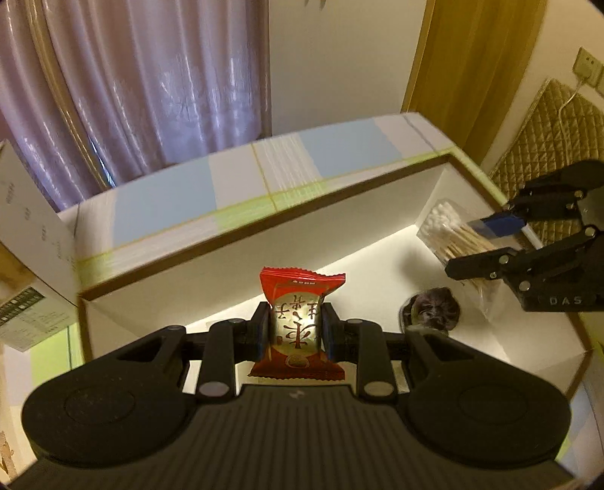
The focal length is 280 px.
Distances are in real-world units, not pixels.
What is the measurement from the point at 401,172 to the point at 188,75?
1.140m

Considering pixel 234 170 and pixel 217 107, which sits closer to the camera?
pixel 234 170

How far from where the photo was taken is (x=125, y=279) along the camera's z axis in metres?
0.160

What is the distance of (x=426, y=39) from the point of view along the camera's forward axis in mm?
361

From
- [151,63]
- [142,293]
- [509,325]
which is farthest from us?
[151,63]

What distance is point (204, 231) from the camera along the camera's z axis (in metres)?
0.319

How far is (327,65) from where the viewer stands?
676 millimetres

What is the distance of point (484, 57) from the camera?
430mm

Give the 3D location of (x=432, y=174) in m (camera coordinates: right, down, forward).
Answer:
(0.132, -0.064, 0.247)

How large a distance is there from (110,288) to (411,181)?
10.19 inches

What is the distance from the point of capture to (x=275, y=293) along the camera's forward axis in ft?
0.494

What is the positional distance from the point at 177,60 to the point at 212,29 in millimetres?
191

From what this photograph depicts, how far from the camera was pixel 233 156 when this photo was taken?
395 millimetres

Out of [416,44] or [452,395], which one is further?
[416,44]

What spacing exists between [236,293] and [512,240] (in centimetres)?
25.7

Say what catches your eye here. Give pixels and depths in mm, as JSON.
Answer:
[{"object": "red snack packet", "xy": [300, 320], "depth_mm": 137}, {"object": "open brown box", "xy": [245, 241], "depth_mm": 190}, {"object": "swab bag", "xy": [455, 236], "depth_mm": 180}]

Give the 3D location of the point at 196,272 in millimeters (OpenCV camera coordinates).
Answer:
(-71, 23, 190)

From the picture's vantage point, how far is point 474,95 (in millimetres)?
529
